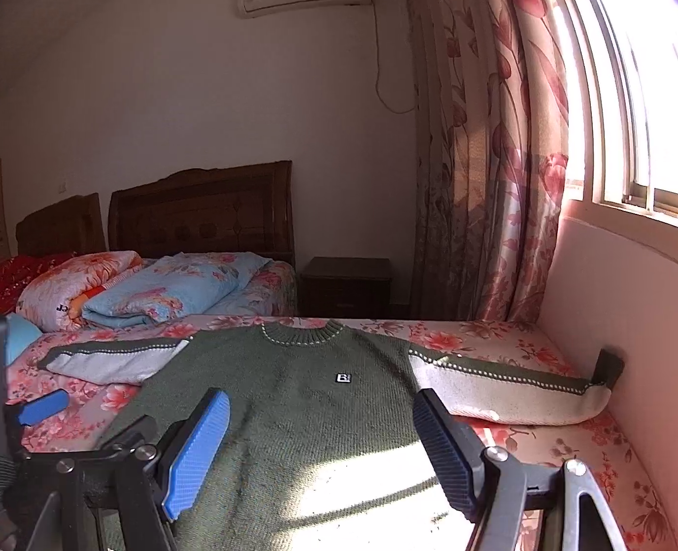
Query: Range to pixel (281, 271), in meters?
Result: 1.62 m
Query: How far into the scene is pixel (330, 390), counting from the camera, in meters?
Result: 0.39 m
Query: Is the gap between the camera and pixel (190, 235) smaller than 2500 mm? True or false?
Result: True
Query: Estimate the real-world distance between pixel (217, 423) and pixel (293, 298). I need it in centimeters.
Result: 157 cm
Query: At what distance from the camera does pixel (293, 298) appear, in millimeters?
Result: 1653 mm
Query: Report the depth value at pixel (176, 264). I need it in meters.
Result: 1.30 m
